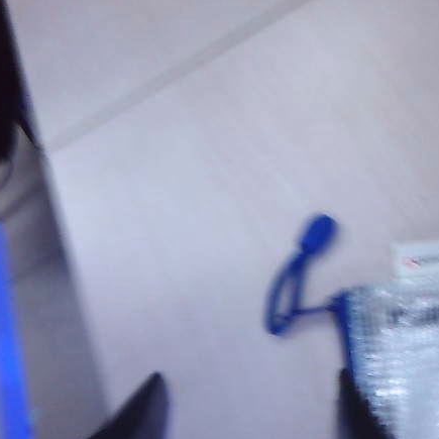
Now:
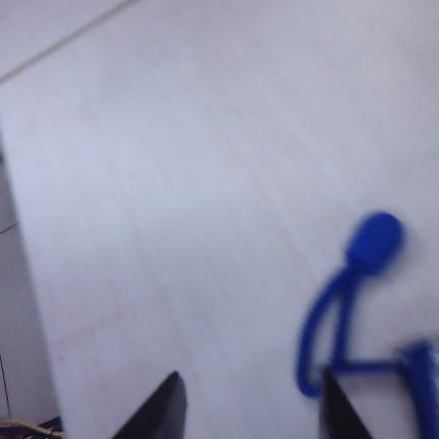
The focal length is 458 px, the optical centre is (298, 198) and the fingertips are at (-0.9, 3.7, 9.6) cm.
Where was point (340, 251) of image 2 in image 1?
[294, 241]
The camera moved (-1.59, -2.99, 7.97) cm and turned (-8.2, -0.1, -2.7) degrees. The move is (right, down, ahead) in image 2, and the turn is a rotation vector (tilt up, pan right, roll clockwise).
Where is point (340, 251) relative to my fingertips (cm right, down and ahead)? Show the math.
Same point in image 1: (294, 241)
Lens distortion: small
With the camera's turn undone = (294, 241) rotated by (8.2, 0.1, 2.7) degrees = (294, 175)
Parallax in y = 175 - 251 = -76 px
Pixels from centre = 175 - 198 = -23 px
Depth = (focal length * move down - pixels from centre * move ahead) / parallax = (458 * (-2.99) - (-23) * 7.97) / (-76) = (-1369.42 - (-183.31)) / (-76) = -1186.11 / (-76) = 15.6 cm
Right of the camera = (x - centre x) * depth / focal length = (340 - 298) * 15.6 / 458 = 1.4 cm
Down from the camera = (y - centre y) * depth / focal length = (251 - 198) * 15.6 / 458 = 1.8 cm
From the fingertips = (right, down, depth) - fingertips = (1.4, 1.8, 15.6) - (-0.9, 3.7, 9.6) = (2.3, -1.9, 6.0) cm
Between the fingers? no
